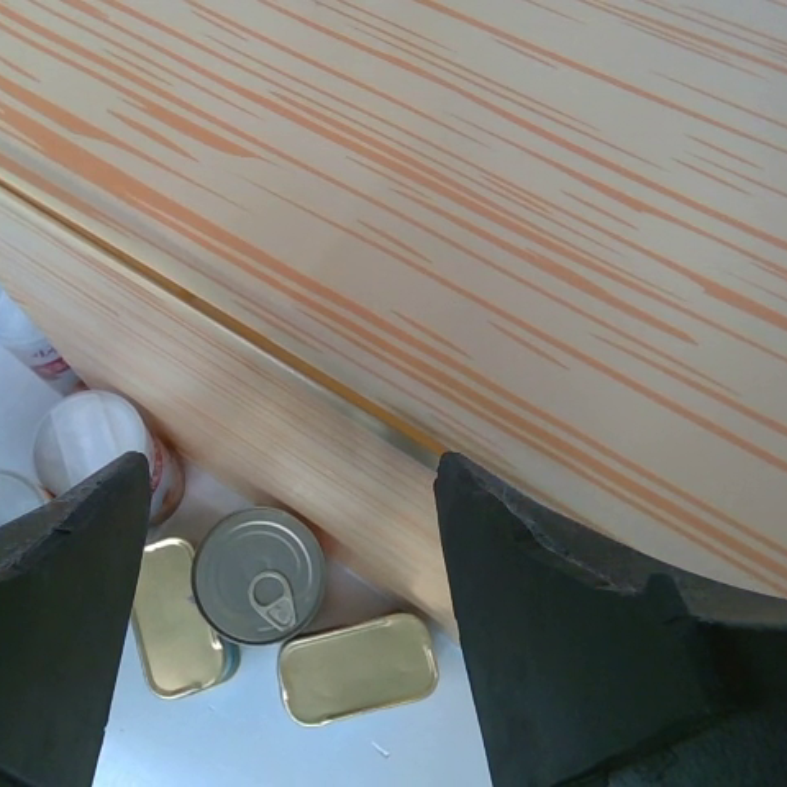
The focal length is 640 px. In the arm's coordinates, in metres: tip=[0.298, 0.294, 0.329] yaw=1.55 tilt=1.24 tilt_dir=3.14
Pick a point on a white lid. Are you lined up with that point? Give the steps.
White lid: pixel (94, 427)
Spot straight below the gripper: (311, 557)
Error right in the picture ≈ -0.124 m
Error up in the picture ≈ 0.072 m
Picture right, in the arm's axes = (cos(yaw), sin(yaw)) = (cos(1.55), sin(1.55)) = (0.021, 1.000)
Picture up, in the arm's axes = (-sin(yaw), cos(yaw)) = (-1.000, 0.021)
Move = error right × picture right + error up × picture up = -0.124 × (0.021, 1.000) + 0.072 × (-1.000, 0.021) = (-0.075, -0.122) m
New position = tip + move = (0.298, 0.294) + (-0.075, -0.122) = (0.223, 0.172) m
Length of the move = √((-0.075)² + (-0.122)²) = 0.143 m
Lined up (within 0.02 m)? 0.143 ≥ 0.02, so no
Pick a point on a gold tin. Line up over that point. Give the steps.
Gold tin: pixel (376, 664)
Spot straight below the gripper: (311, 557)
Error right in the picture ≈ 0.038 m
Error up in the picture ≈ -0.058 m
Picture right, in the arm's axes = (cos(yaw), sin(yaw)) = (cos(1.55), sin(1.55)) = (0.021, 1.000)
Picture up, in the arm's axes = (-sin(yaw), cos(yaw)) = (-1.000, 0.021)
Move = error right × picture right + error up × picture up = 0.038 × (0.021, 1.000) + (-0.058) × (-1.000, 0.021) = (0.059, 0.037) m
New position = tip + move = (0.298, 0.294) + (0.059, 0.037) = (0.357, 0.331) m
Length of the move = √(0.059² + 0.037²) = 0.070 m
Lined up before moving (within 0.02 m)? 0.070 ≥ 0.02, so no
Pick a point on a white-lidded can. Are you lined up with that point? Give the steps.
White-lidded can: pixel (0, 315)
Spot straight below the gripper: (311, 557)
Error right in the picture ≈ -0.190 m
Error up in the picture ≈ 0.146 m
Picture right, in the arm's axes = (cos(yaw), sin(yaw)) = (cos(1.55), sin(1.55)) = (0.021, 1.000)
Picture up, in the arm's axes = (-sin(yaw), cos(yaw)) = (-1.000, 0.021)
Move = error right × picture right + error up × picture up = -0.190 × (0.021, 1.000) + 0.146 × (-1.000, 0.021) = (-0.150, -0.187) m
New position = tip + move = (0.298, 0.294) + (-0.150, -0.187) = (0.148, 0.107) m
Length of the move = √((-0.150)² + (-0.187)²) = 0.240 m
Lined up (within 0.02 m)? 0.240 ≥ 0.02, so no
